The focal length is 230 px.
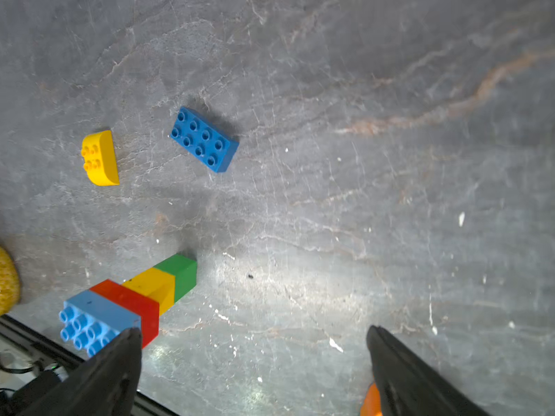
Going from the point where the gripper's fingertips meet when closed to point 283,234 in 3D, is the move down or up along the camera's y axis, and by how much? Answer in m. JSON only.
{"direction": "up", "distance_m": 0.026}

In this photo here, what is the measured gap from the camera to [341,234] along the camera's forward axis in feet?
0.709

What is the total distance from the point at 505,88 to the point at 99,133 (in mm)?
380

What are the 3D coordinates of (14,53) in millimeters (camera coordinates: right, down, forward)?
(-382, -210, 302)

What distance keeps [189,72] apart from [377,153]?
195 mm

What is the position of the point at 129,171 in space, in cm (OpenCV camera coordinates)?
(-18.7, -4.3, 27.7)

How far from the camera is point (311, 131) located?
0.683 ft

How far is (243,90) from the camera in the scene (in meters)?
0.219

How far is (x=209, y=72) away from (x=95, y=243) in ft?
0.919

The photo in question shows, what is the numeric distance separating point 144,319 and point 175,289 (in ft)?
0.185

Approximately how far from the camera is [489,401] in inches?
8.13

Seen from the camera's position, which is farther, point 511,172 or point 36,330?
point 36,330

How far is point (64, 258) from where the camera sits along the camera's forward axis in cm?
34.6

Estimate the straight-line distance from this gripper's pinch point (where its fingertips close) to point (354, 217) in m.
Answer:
0.144

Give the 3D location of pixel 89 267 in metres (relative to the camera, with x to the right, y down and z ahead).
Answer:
(-0.289, 0.085, 0.331)

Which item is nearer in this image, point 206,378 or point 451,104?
point 451,104

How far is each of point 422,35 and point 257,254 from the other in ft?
0.702

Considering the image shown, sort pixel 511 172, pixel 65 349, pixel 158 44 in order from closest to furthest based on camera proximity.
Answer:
1. pixel 511 172
2. pixel 158 44
3. pixel 65 349

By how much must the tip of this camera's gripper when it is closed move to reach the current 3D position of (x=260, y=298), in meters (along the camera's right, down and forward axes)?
(-0.011, 0.041, 0.158)

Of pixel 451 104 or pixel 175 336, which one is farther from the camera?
pixel 175 336

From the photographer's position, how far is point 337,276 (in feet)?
0.735

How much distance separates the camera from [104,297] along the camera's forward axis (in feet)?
0.605

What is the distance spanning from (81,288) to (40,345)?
0.202 meters

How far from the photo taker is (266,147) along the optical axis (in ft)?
0.730

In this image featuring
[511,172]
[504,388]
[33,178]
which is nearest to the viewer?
[511,172]

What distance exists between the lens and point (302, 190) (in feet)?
0.720

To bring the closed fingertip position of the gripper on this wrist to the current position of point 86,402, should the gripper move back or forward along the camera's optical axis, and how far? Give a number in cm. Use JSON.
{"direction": "back", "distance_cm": 3.5}
